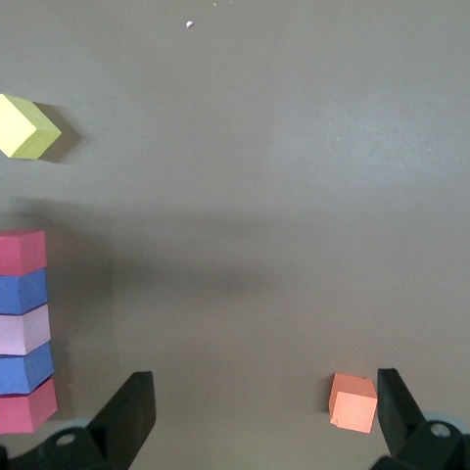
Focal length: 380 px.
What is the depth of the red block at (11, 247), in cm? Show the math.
Physical size ~ 6.5 cm
Edge pixels: (11, 230), (13, 275)
Apparent size = sqrt((13 - 11)**2 + (275 - 230)**2) = 45 px
Distance = focal length * physical size / apparent size = 380 * 6.5 / 45 = 54.9 cm
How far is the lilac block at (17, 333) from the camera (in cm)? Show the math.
Physical size ~ 6.1 cm
Edge pixels: (15, 315), (21, 354)
Apparent size = sqrt((21 - 15)**2 + (354 - 315)**2) = 39 px
Distance = focal length * physical size / apparent size = 380 * 6.1 / 39 = 59.4 cm
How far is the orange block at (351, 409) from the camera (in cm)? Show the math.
Physical size ~ 7.7 cm
Edge pixels: (348, 428), (357, 377)
Apparent size = sqrt((357 - 348)**2 + (428 - 377)**2) = 52 px
Distance = focal length * physical size / apparent size = 380 * 7.7 / 52 = 56.3 cm
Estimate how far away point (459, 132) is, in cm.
55.7
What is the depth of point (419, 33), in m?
0.537
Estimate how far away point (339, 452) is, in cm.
64.7
